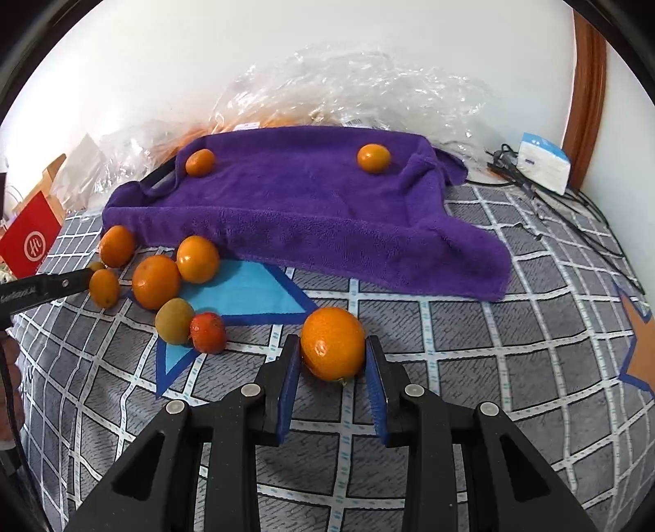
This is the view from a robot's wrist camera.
depth from camera for the spot at (534, 226)
(Unit: cm) Roughly is fine. Just the number.
18

Depth estimate for the spot at (416, 74), please. (Unit: cm) Roughly is fine. Just the number.
26

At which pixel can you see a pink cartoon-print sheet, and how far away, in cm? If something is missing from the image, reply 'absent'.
absent

